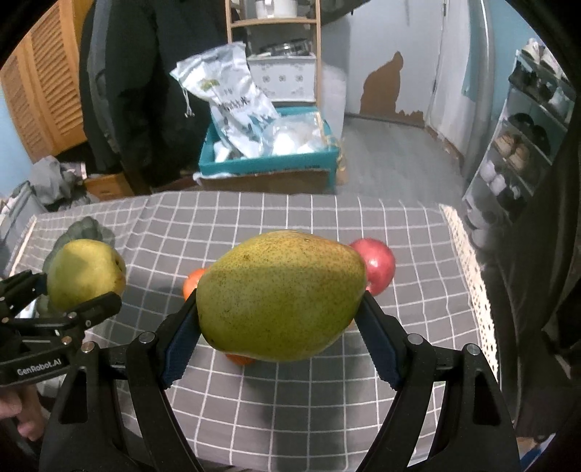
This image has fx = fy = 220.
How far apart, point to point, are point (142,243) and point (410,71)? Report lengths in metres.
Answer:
1.786 metres
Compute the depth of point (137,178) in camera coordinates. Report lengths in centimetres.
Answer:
83.1 centimetres
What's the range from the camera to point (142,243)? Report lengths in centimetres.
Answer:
32.7 centimetres
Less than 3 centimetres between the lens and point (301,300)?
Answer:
no
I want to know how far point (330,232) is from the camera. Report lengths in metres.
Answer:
0.344 metres
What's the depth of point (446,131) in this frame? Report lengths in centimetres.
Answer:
118.7 centimetres
